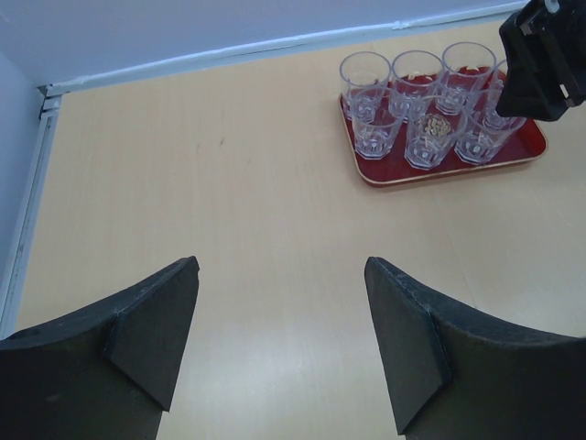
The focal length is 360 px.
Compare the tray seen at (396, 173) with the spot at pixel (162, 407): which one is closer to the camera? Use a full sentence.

Between the tray seen at (396, 173) and the spot at pixel (162, 407), the lens is nearest to the spot at pixel (162, 407).

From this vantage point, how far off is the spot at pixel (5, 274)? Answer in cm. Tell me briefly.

The spot at pixel (5, 274) sits 45.2 centimetres from the camera.

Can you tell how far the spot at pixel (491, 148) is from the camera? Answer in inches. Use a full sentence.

The spot at pixel (491, 148) appears at a camera distance of 16.9 inches.

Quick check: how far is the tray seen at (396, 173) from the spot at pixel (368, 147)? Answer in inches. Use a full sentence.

The actual distance between the tray seen at (396, 173) and the spot at pixel (368, 147) is close to 1.9 inches.

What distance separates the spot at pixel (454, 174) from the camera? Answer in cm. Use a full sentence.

The range from the camera to the spot at pixel (454, 174) is 44.2 centimetres.

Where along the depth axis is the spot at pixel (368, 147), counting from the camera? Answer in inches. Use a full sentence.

Measured from the camera, the spot at pixel (368, 147) is 17.7 inches away.

